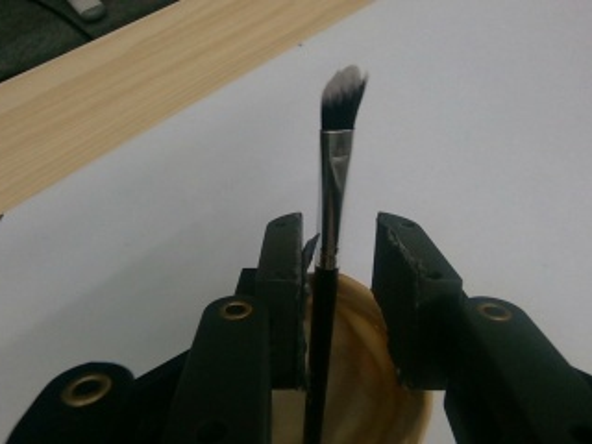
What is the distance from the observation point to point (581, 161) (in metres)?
0.253

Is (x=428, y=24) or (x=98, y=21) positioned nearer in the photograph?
(x=428, y=24)

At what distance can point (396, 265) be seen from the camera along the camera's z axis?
0.090m

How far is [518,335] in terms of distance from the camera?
64 millimetres

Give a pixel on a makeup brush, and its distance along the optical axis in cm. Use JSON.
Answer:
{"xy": [332, 213], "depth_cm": 8.8}

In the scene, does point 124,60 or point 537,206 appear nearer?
point 537,206

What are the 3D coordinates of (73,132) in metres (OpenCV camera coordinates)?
(-0.138, -0.056, 0.252)

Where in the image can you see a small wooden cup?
[367,389]

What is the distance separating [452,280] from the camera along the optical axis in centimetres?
7.7

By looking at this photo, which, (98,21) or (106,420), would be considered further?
(98,21)

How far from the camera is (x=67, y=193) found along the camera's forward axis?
8.38 inches

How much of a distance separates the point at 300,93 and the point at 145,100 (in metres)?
0.103

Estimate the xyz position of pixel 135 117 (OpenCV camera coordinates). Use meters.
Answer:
(-0.103, -0.067, 0.260)

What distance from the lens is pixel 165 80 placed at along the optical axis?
27.3cm

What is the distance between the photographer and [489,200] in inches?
9.26

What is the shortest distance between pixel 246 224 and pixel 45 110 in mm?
155

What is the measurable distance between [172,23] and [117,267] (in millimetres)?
189

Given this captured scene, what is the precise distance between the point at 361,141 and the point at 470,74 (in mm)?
100

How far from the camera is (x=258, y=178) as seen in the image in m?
0.226
